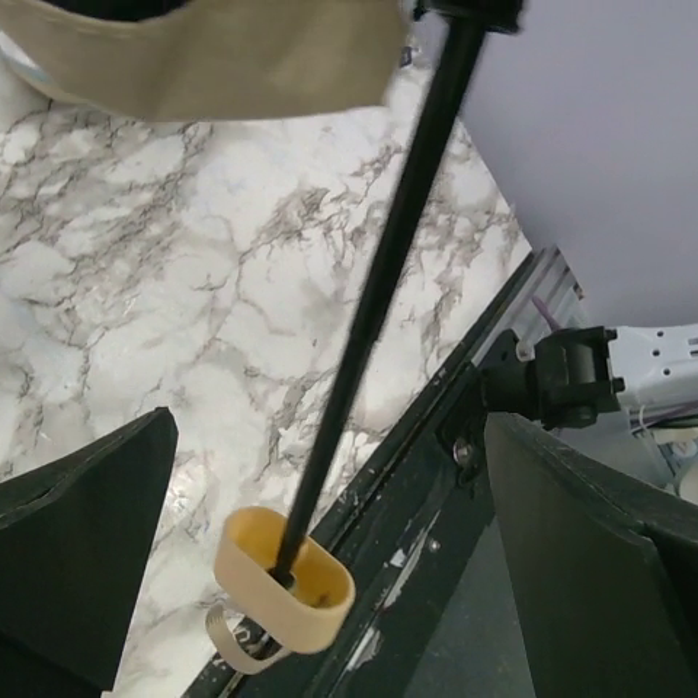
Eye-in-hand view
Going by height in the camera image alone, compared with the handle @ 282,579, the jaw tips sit higher.
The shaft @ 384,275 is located 0.043 m from the end effector's fingertips.
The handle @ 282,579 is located 0.076 m from the end effector's fingertips.
